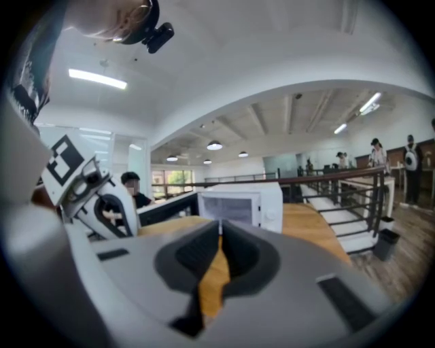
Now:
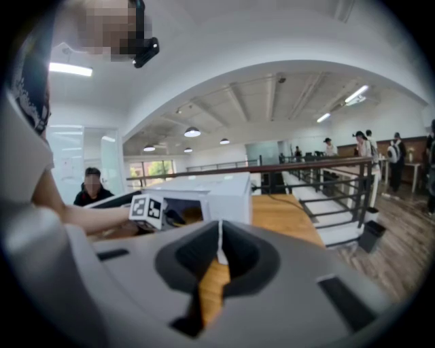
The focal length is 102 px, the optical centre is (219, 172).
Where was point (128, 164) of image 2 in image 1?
[151, 171]
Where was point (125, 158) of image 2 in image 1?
[151, 166]
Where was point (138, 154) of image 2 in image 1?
[161, 163]
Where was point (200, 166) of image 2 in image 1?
[218, 177]
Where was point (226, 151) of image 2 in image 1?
[244, 164]
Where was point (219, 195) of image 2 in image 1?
[266, 194]
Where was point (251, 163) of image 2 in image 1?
[269, 176]
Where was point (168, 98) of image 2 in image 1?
[198, 115]
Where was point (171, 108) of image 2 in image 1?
[197, 124]
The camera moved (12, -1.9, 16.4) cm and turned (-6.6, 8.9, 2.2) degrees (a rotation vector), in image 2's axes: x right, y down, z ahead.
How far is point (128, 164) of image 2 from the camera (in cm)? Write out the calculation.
In image 1: (151, 171)
Lens distortion: too large to triangulate
Depth by eye ≈ 394.5 cm
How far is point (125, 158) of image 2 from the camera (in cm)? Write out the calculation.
In image 1: (151, 166)
Lens distortion: too large to triangulate
Depth by eye ≈ 369.2 cm
